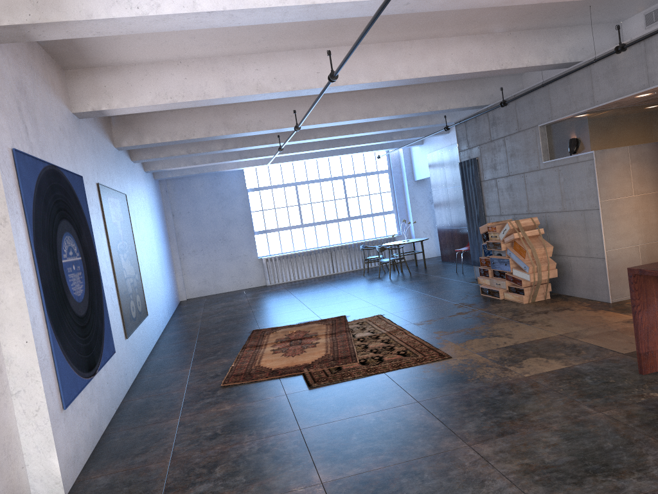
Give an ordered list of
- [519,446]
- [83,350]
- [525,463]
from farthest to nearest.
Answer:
[83,350]
[519,446]
[525,463]

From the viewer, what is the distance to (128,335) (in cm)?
785

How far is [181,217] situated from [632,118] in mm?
12610

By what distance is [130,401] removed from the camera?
22.0ft

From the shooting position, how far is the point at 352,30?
22.5 ft

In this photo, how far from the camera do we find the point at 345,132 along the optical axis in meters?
12.2

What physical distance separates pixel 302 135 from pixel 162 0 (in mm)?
7852

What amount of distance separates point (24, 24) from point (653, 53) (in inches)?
250

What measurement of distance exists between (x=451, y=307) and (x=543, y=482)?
239 inches

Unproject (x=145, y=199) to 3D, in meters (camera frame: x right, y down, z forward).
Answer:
(-4.56, -1.32, 12.49)

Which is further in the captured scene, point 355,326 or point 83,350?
point 355,326

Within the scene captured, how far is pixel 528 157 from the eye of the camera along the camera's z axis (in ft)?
31.1

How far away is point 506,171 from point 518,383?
19.0 ft

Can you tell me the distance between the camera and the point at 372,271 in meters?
16.9

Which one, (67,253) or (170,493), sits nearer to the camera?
(170,493)

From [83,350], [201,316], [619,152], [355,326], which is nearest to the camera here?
[83,350]

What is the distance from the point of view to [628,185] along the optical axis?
8.00 metres

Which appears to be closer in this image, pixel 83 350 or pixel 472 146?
pixel 83 350

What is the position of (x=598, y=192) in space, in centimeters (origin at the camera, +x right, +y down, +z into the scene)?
(340, -93, 789)

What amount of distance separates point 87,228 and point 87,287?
83 cm

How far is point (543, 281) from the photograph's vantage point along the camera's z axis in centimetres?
893

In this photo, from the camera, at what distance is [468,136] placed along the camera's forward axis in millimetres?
11499

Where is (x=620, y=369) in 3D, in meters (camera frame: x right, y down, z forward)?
(2.48, 1.02, 5.27)
